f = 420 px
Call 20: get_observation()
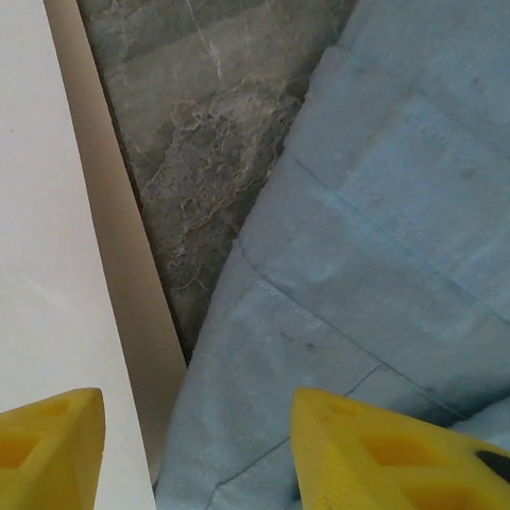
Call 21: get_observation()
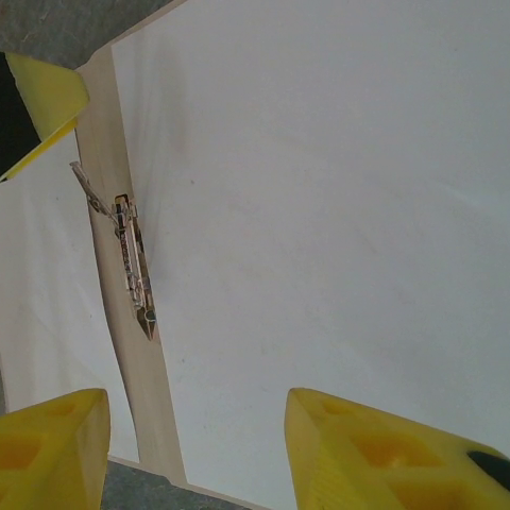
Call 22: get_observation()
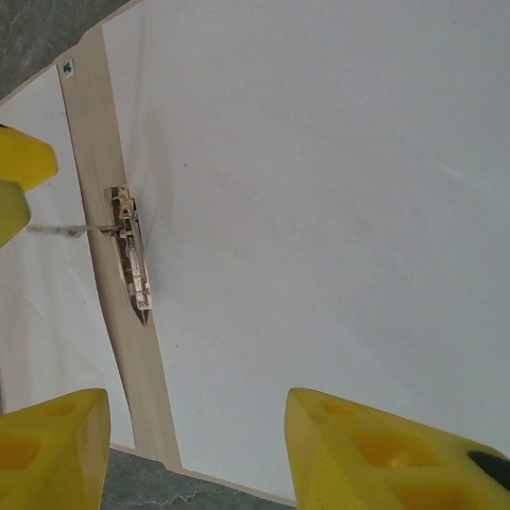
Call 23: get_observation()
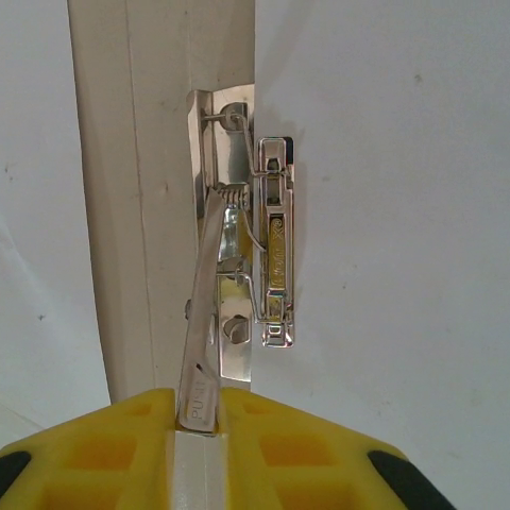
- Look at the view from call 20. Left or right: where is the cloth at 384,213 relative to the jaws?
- Right.
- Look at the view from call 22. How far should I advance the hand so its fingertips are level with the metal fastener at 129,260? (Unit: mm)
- Approximately 186 millimetres.
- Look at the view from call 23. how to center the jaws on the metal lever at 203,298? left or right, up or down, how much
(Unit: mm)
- Right 1 millimetre, up 15 millimetres.
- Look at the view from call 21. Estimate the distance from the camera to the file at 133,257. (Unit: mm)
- Approximately 290 millimetres.
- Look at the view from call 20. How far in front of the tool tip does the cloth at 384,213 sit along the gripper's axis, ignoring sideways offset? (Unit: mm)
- Approximately 30 millimetres.
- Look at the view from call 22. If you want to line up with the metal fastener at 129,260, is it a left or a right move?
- Left.
